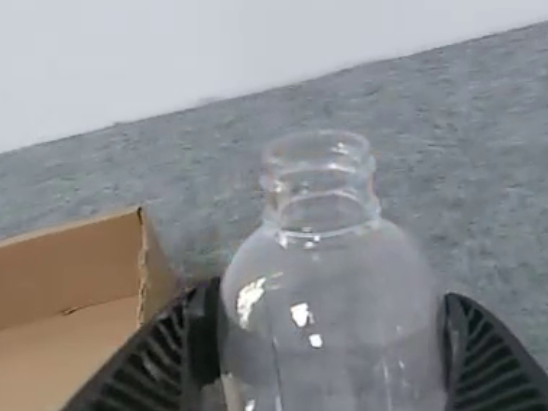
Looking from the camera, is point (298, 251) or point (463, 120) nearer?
point (298, 251)

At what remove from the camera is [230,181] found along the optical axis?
406mm

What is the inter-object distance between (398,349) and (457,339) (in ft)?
0.039

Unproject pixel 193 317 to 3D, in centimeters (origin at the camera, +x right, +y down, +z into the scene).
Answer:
(-1.4, 2.0, 11.9)

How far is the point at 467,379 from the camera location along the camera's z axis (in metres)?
0.100

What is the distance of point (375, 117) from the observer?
41.7cm

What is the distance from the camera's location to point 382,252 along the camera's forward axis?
0.394 ft

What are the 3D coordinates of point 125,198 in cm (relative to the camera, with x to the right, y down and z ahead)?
(-9.2, -0.4, 42.1)

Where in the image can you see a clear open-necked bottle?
(328, 303)

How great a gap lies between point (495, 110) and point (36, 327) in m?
0.286

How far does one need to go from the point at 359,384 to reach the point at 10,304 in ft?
0.899

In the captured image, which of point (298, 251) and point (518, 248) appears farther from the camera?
point (518, 248)

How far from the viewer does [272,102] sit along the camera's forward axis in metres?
0.463

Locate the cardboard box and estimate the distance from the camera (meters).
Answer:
[2,330], 0.359 meters

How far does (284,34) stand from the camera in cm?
45.8

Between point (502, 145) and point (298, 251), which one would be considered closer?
point (298, 251)

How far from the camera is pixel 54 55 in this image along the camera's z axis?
462mm

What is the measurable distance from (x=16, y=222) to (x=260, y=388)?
349mm

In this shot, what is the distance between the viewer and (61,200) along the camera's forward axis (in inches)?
17.23
